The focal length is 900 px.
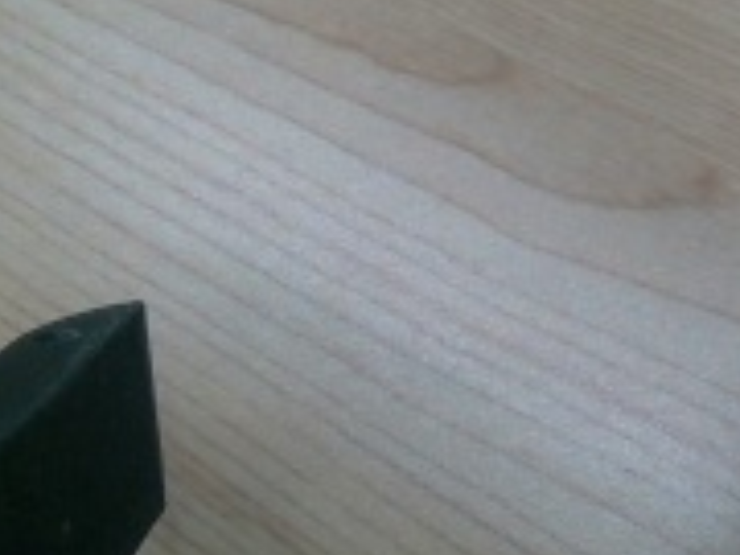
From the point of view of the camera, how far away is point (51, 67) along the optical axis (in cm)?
13.4

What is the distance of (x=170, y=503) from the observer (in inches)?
4.41

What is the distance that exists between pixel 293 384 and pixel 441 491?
0.023 metres

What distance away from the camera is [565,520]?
0.349 feet

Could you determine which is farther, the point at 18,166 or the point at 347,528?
the point at 18,166

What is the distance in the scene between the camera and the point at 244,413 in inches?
4.51

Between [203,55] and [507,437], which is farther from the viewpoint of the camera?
[203,55]

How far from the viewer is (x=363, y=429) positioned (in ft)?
0.369

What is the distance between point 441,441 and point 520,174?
3.8cm

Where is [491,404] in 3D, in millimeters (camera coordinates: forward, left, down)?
(112, -15, 16)

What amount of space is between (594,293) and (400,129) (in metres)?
0.035

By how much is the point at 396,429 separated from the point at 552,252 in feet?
0.101

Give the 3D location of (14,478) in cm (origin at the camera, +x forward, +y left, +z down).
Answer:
(6.7, 2.5, 1.5)

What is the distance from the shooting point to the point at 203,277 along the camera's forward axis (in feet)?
0.397

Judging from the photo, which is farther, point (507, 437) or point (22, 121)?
point (22, 121)

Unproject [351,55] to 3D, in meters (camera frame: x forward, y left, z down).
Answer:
(0.129, 0.002, -0.032)

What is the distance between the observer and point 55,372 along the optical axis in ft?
0.245

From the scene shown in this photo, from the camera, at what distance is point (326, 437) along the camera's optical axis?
11.3 centimetres

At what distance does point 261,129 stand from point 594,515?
6.8 centimetres

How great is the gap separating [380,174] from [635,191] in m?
0.035

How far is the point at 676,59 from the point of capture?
12.4 centimetres
